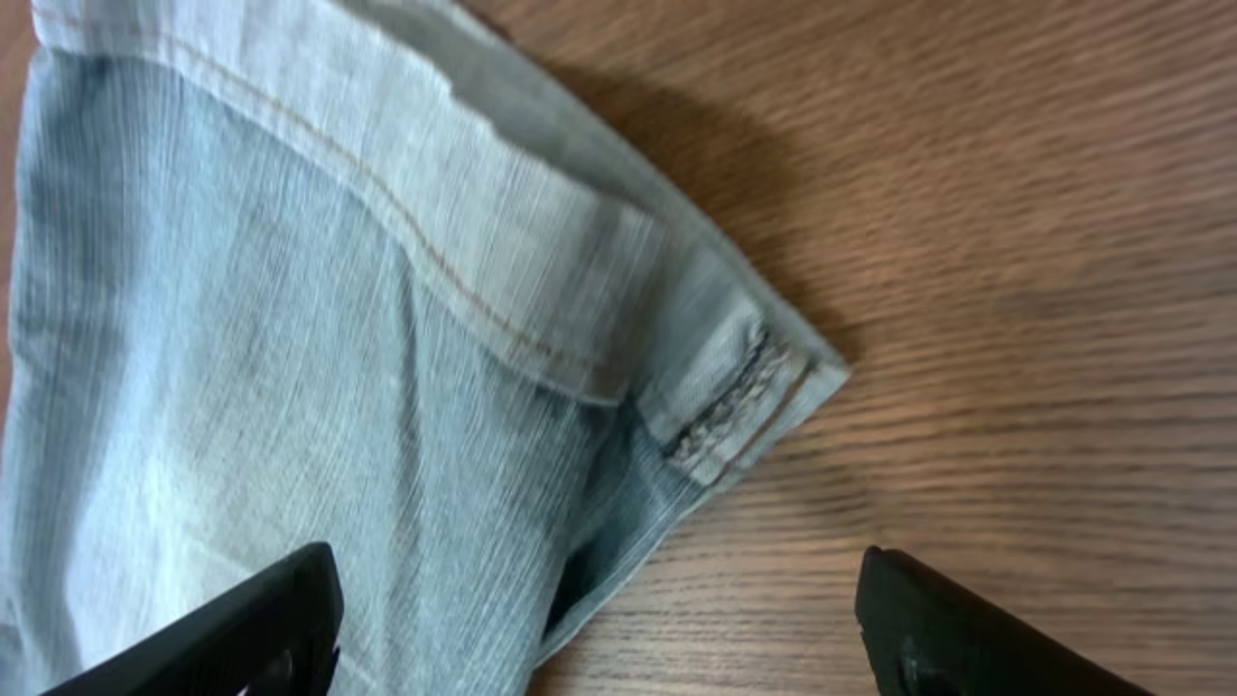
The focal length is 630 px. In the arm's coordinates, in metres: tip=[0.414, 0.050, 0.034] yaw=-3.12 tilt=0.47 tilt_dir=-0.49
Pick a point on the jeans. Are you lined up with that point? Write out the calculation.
Jeans: at (401, 339)
Going straight down, the gripper lands at: (689, 478)
Gap right in the picture ≈ -0.076 m
Gap up in the picture ≈ 0.024 m
Picture right, in the arm's axes = (cos(yaw), sin(yaw)) = (cos(-3.12), sin(-3.12)) = (-1.000, -0.022)
Picture up, in the arm's axes = (-sin(yaw), cos(yaw)) = (0.022, -1.000)
Move = gap right × picture right + gap up × picture up = -0.076 × (-1.000, -0.022) + 0.024 × (0.022, -1.000) = (0.077, -0.022) m
Target = tip + move = (0.414, 0.050) + (0.077, -0.022) = (0.491, 0.028) m
Length of the move = √(0.077² + (-0.022)²) = 0.080 m
Lined up (within 0.02 m)? 0.080 ≥ 0.02, so no
